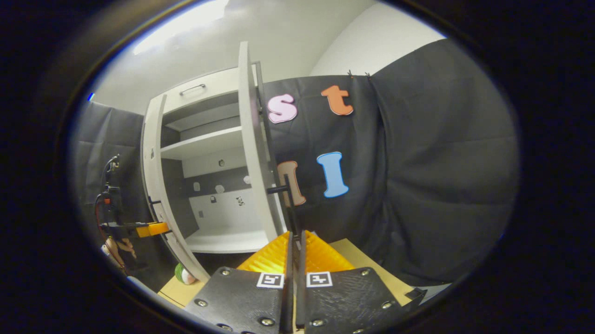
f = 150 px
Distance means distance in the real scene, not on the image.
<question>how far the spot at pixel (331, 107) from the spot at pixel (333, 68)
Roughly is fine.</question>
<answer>121 centimeters</answer>
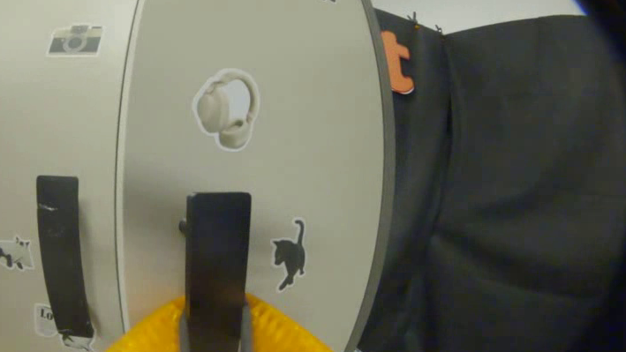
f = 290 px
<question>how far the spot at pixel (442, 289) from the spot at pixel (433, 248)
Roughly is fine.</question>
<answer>19 centimeters</answer>
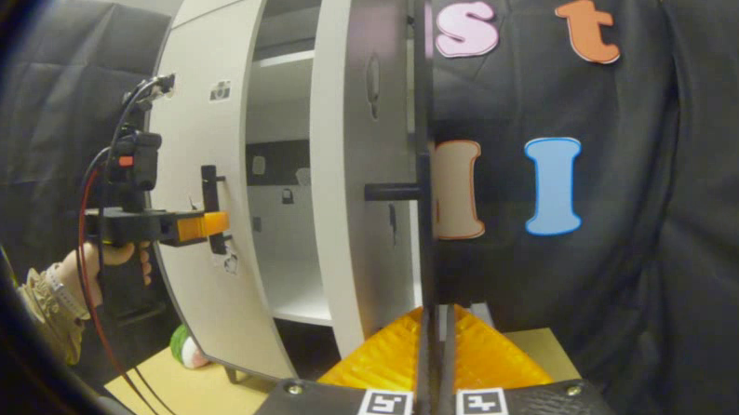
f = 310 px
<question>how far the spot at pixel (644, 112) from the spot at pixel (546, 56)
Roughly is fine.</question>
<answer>35 centimeters</answer>
